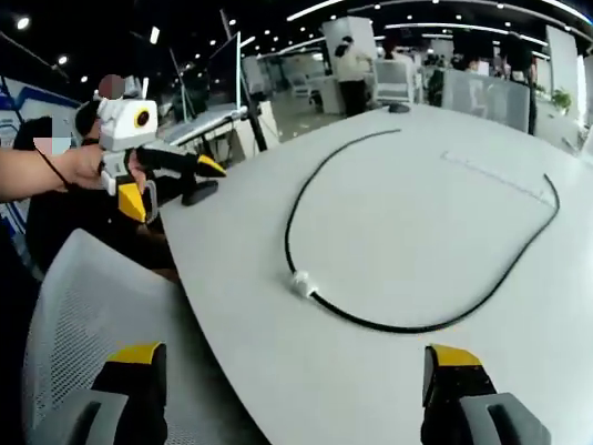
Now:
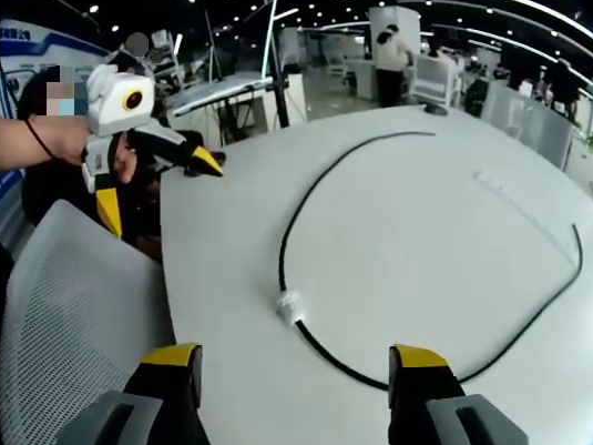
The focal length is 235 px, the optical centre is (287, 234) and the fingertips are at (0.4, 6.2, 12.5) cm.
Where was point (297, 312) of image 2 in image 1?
[310, 285]
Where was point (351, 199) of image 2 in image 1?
[338, 196]
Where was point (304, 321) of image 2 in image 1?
[317, 291]
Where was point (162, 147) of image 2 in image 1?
[169, 159]
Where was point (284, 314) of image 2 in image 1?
[299, 290]
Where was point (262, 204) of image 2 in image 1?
[260, 213]
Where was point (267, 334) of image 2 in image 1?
[285, 309]
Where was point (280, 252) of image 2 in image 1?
[285, 244]
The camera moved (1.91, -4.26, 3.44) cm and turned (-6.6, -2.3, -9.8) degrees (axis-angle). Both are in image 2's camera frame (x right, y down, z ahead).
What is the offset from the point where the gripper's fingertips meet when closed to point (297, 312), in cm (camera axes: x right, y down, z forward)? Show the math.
Same point in image 1: (310, 285)
Lens distortion: small
Corrected for the turn = (310, 285) rotated by (6.6, 2.3, 9.8) degrees = (312, 261)
Parallax in y = 261 − 312 = -51 px
Pixels from centre = 261 − 234 = 27 px
Depth = (focal length × move down − pixels from centre × move ahead) / parallax = (235 × (-4.26) − 27 × 3.44) / (-51) = (-1001.1 − 92.88) / (-51) = -1093.98 / (-51) = 21.5 cm
Right of the camera ≈ 1.0 cm
Down from the camera ≈ 7.4 cm
Offset = (right, down, depth) − fingertips = (1.0, 7.4, 21.5) − (0.4, 6.2, 12.5) = (0.6, 1.2, 9.0) cm
Would the fingertips close on that exact spot? no
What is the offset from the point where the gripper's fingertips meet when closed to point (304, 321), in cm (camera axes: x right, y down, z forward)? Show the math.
Same point in image 1: (317, 291)
Lens distortion: small
Corrected for the turn = (317, 291) rotated by (6.6, 2.3, 9.8) degrees = (318, 268)
Parallax in y = 268 − 321 = -53 px
Pixels from centre = 268 − 234 = 34 px
Depth = (focal length × move down − pixels from centre × move ahead) / parallax = (235 × (-4.26) − 34 × 3.44) / (-53) = (-1001.1 − 116.96) / (-53) = -1118.06 / (-53) = 21.1 cm
Right of the camera ≈ 1.6 cm
Down from the camera ≈ 8.2 cm
Offset = (right, down, depth) − fingertips = (1.6, 8.2, 21.1) − (0.4, 6.2, 12.5) = (1.2, 2.0, 8.6) cm
Would the fingertips close on that exact spot? no
